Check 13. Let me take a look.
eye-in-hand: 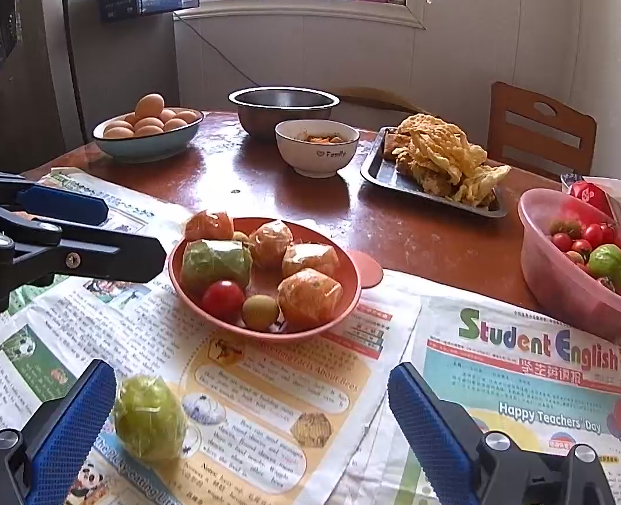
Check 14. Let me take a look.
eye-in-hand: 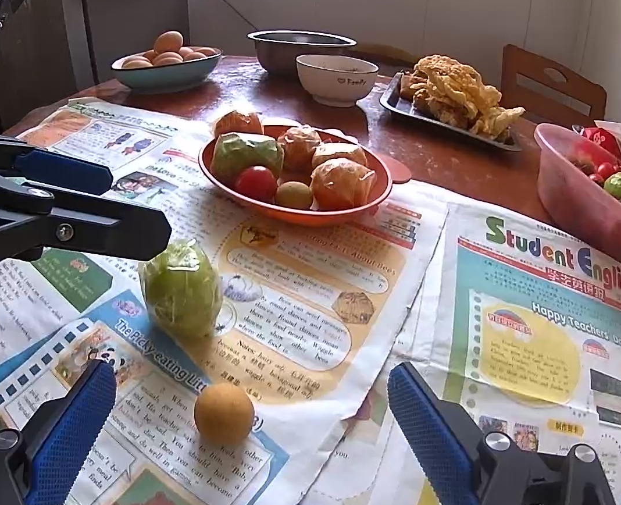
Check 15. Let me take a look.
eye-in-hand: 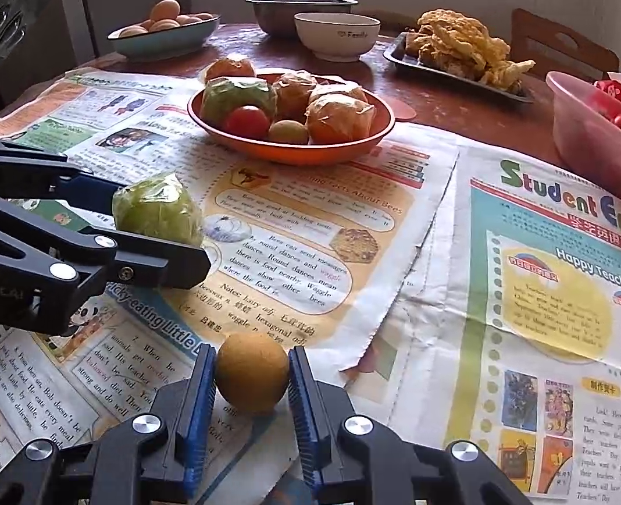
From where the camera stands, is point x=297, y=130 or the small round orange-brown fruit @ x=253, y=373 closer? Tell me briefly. Closer: the small round orange-brown fruit @ x=253, y=373
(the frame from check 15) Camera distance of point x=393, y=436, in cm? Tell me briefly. Somewhere near 7.4 centimeters.
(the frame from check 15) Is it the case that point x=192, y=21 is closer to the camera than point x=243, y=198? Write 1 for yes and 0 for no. 0
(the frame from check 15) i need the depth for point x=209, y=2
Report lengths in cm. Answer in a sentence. Its depth is about 107.2 centimeters.
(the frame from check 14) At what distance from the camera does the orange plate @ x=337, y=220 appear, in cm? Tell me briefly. Approximately 23.1 centimeters.
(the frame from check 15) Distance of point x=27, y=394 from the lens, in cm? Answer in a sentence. I'd say 10.7 centimeters.
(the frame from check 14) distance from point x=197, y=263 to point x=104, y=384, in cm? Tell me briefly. Around 8.4 centimeters.
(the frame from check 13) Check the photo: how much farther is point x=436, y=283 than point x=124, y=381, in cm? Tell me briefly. Around 15.3 centimeters, I think.
